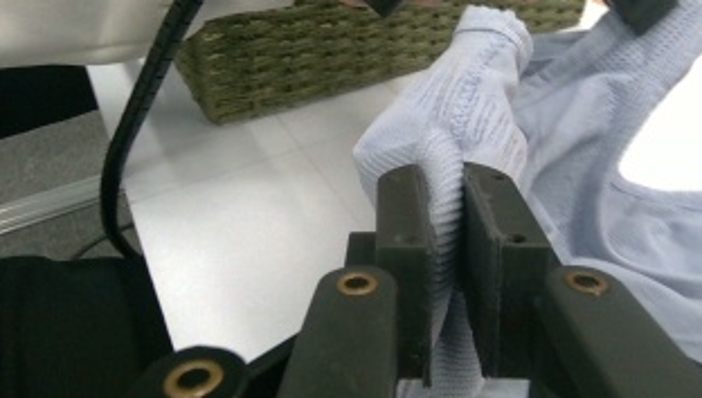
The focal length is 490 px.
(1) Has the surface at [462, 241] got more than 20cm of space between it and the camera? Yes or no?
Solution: no
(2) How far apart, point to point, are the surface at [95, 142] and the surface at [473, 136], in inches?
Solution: 58.1in
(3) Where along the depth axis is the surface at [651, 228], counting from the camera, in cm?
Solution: 25.8cm
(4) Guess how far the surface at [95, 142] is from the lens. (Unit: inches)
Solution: 55.1in
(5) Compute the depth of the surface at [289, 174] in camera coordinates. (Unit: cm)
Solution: 31.1cm
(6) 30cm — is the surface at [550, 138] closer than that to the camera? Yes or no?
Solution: yes
